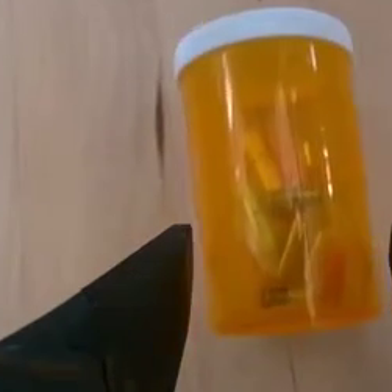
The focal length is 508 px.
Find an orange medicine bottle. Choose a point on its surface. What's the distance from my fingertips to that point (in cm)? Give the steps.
Where the fingertips would meet: pixel (302, 249), depth ≈ 10.9 cm
Orange medicine bottle: pixel (277, 177), depth ≈ 9.4 cm
Ahead = object depth - fingertip depth = 9.4 - 10.9 = -1.5 cm
Right of the fingertips ≈ -0.6 cm
Down from the fingertips ≈ -1.6 cm
Straight-line distance = √(ahead² + right² + down²) = √((-1.5)² + (-0.6)² + (-1.6)²) = 2.3 cm
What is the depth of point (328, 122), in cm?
9.9
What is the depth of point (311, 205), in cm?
9.4
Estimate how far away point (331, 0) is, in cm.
16.2
